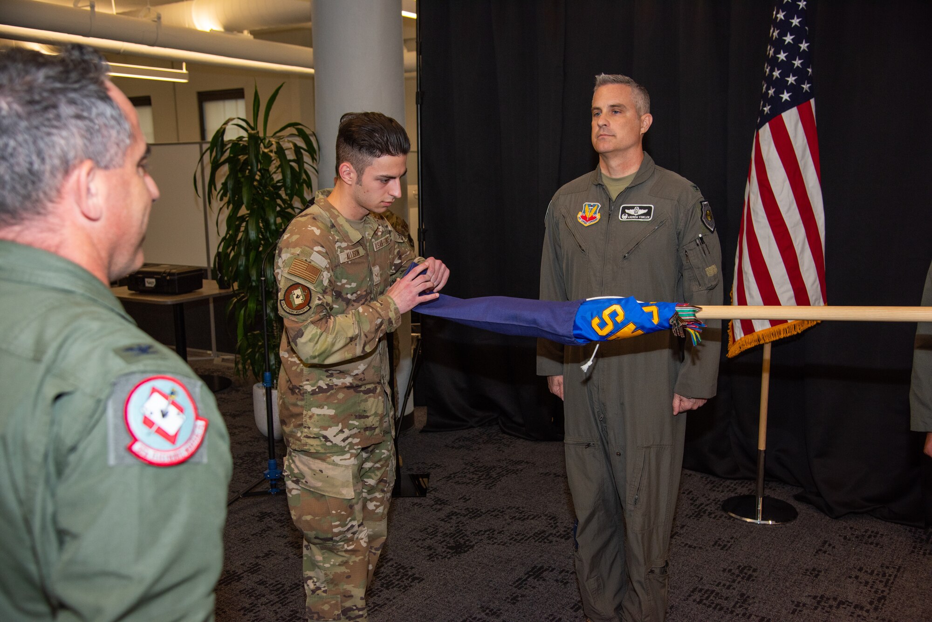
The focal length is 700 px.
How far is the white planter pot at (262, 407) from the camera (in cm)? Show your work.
Endpoints: (260, 382), (266, 435)
Actual size ≈ 33.5 cm
Apparent size = sqrt((266 - 260)^2 + (435 - 382)^2) = 53 px
Distance from the camera = focal length * actual size / apparent size = 700 * 33.5 / 53 = 442.5 cm
